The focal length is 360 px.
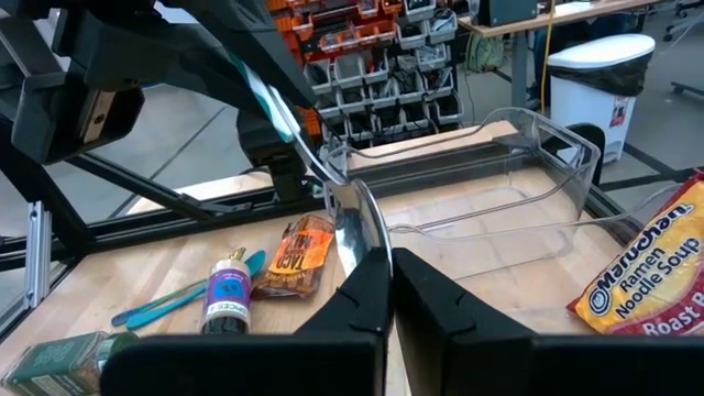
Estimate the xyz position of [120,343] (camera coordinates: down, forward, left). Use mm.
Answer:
(138, 332, 221)

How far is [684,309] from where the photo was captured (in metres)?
0.22

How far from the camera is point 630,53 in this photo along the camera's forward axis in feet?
4.99

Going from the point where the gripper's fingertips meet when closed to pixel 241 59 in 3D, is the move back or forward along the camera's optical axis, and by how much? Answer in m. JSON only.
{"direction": "forward", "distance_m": 0.033}

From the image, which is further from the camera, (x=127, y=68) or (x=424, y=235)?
(x=424, y=235)

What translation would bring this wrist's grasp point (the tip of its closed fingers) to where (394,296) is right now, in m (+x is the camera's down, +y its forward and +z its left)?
(0.006, -0.022, 0.001)

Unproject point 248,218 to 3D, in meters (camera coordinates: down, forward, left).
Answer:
(0.030, 0.537, 0.161)

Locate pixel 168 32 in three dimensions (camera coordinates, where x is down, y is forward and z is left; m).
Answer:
(-0.070, 0.148, 0.078)

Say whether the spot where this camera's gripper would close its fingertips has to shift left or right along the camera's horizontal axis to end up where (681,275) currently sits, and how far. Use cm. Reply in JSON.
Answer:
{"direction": "right", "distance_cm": 19.6}

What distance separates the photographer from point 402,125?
203.9 cm

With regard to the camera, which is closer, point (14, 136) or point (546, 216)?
point (14, 136)

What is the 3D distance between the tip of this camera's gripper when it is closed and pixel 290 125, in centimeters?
6.6

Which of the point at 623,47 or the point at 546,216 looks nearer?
the point at 546,216

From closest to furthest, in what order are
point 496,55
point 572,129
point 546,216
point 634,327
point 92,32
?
point 92,32, point 634,327, point 546,216, point 572,129, point 496,55

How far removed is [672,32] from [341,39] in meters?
3.13

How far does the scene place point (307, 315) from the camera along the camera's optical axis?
36.6 cm

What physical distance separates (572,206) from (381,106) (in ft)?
5.51

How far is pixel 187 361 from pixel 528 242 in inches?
15.88

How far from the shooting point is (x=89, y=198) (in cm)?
291.2

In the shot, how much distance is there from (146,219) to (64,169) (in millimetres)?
3997

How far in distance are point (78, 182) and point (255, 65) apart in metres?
4.12

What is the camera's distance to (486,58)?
10.953ft

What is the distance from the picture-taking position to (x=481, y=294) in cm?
34.0

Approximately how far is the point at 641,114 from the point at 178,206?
2715 millimetres

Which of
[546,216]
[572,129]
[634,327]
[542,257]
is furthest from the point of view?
[572,129]

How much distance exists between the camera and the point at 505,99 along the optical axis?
276.6 centimetres

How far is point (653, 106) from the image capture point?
225.8 cm
